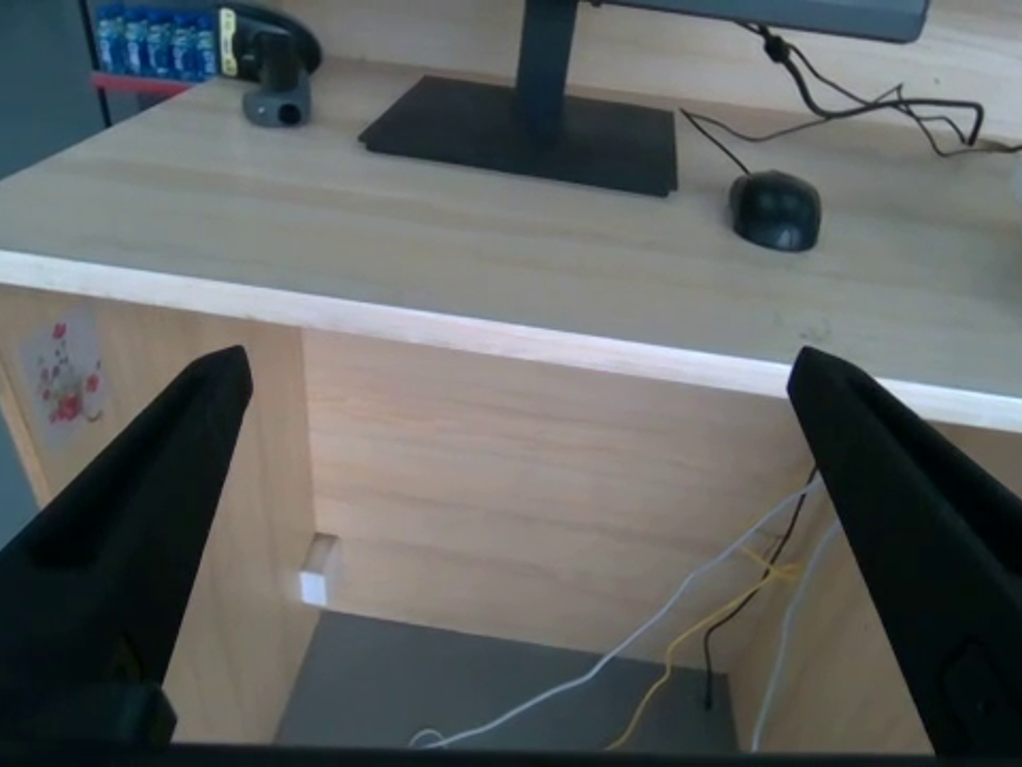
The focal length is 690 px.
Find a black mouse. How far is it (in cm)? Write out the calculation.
Pixel: (776, 201)
Edges: (731, 210), (820, 210)
Size in the image = 820 - 731 = 89 px
True size: about 5.2 cm
Distance = focal length * true size / size in the image = 690 * 5.2 / 89 = 40.3 cm
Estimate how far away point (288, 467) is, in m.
0.922
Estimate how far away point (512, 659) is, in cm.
115.5
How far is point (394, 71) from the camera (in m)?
0.657
